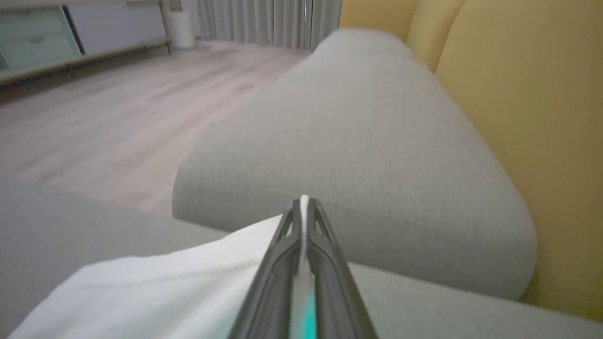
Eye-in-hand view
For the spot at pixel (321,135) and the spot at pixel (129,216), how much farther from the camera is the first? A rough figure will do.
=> 16 cm
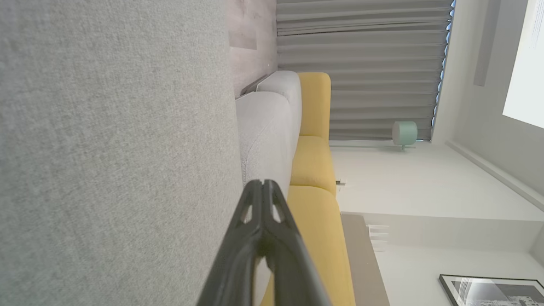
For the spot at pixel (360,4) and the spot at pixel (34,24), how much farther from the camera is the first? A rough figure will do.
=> 305 cm
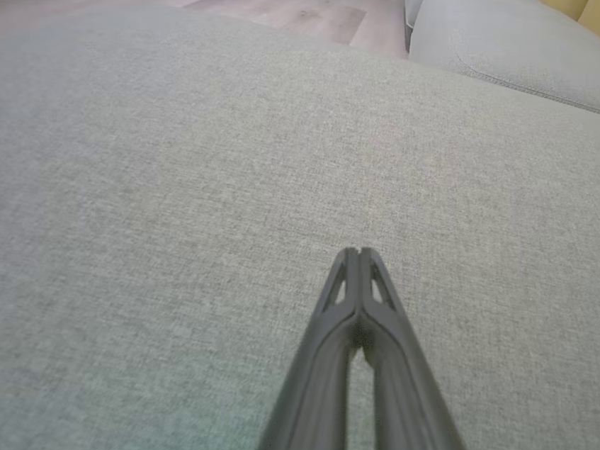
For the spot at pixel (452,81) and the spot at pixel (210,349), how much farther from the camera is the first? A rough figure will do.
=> 19 cm
